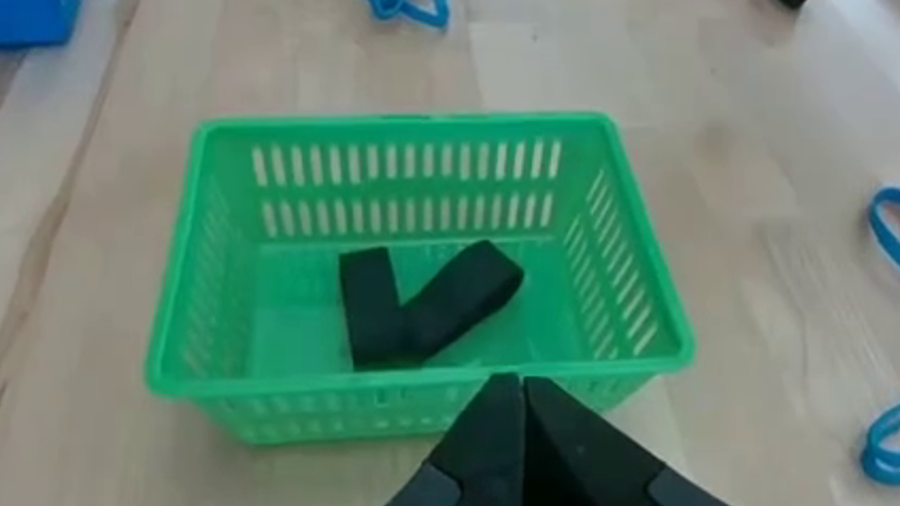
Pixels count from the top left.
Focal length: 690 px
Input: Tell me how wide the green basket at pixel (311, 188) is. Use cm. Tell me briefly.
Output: The physical width of the green basket at pixel (311, 188) comes out to 14.9 cm.
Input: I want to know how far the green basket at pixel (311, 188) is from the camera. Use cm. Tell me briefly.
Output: The green basket at pixel (311, 188) is at a depth of 26.3 cm.
